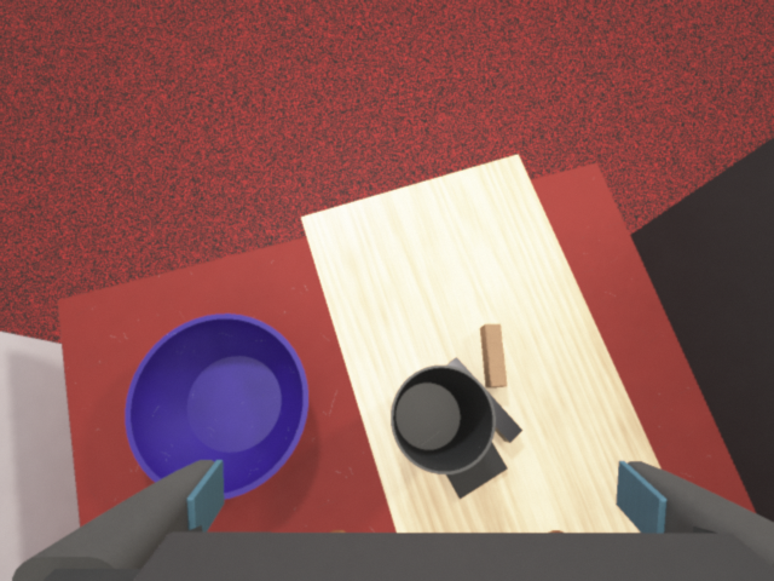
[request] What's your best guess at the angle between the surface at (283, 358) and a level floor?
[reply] 60°
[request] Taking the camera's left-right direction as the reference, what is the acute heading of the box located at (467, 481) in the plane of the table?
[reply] 30°
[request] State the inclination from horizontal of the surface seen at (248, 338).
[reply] 56°
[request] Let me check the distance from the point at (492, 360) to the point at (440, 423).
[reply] 7.7 centimeters
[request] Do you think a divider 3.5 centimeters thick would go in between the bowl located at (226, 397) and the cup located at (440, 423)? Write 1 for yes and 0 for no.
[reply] 1
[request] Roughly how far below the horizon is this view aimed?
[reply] 75°
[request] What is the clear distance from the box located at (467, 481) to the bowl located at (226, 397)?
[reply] 13.5 centimeters
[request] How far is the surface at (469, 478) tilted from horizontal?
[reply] 0°
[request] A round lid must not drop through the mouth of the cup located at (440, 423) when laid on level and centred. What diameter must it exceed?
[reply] 7.3 centimeters
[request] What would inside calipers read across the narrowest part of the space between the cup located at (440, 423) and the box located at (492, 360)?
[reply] 2.8 centimeters
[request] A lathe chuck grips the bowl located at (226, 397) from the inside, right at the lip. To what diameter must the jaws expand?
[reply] 14.3 centimeters
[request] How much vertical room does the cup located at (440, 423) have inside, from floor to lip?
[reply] 9.7 centimeters
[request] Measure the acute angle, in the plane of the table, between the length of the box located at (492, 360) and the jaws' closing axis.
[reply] 87°
